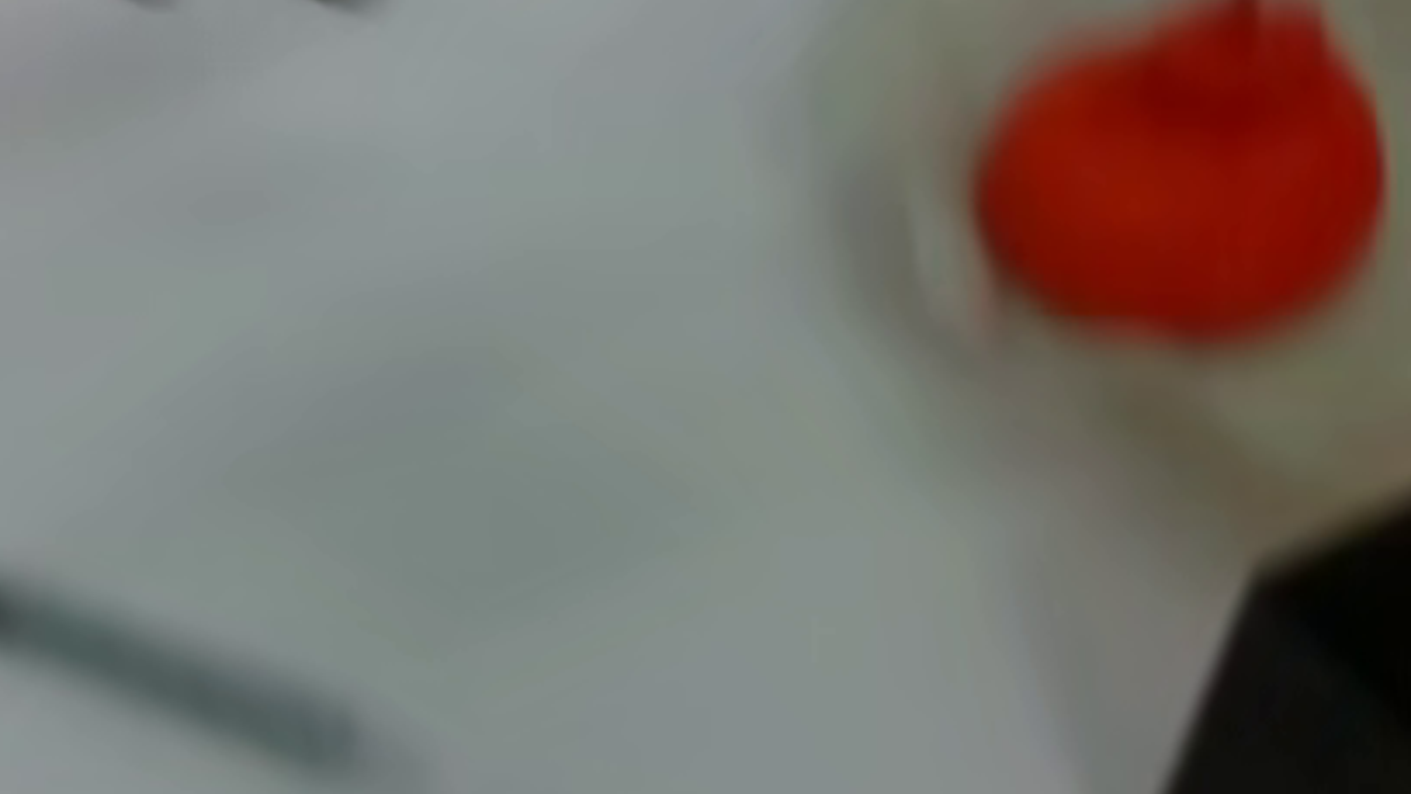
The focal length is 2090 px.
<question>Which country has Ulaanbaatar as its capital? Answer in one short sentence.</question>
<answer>Ulaanbaatar is the capital of Mongolia.</answer>
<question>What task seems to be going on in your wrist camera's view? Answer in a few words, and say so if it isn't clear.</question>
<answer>Unclear, perhaps handling a round item</answer>
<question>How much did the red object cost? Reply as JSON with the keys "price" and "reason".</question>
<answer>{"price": null, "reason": "The photo can't show what the object cost."}</answer>
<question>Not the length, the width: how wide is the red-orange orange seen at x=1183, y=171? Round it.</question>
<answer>9 centimetres</answer>
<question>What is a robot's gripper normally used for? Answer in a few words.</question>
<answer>Grasping and holding objects</answer>
